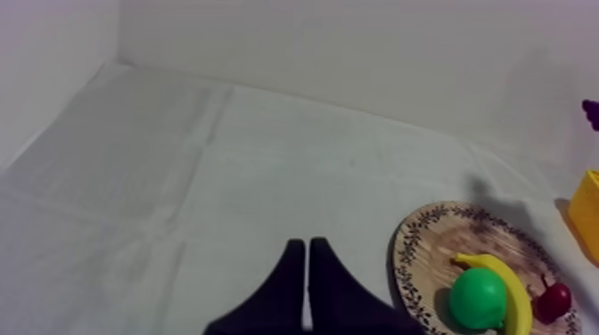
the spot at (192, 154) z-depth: 45.9 cm.
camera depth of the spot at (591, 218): 52.3 cm.
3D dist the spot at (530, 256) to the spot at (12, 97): 79.5 cm.
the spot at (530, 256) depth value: 45.0 cm.
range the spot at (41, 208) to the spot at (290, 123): 41.5 cm.
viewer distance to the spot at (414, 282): 35.4 cm.
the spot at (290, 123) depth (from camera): 59.2 cm.
